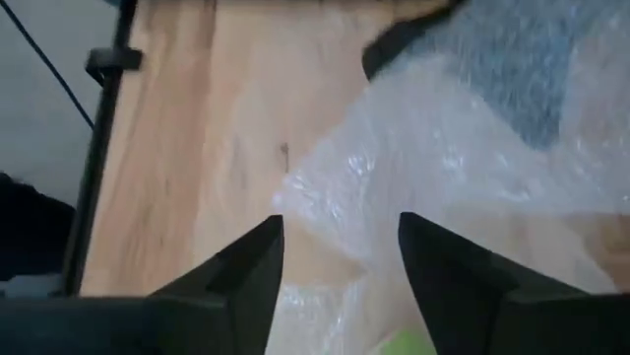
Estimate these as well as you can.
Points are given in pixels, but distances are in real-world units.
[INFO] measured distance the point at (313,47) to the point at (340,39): 3.4 centimeters
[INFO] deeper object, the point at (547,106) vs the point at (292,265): The point at (547,106)
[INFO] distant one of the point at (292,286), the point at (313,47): The point at (313,47)
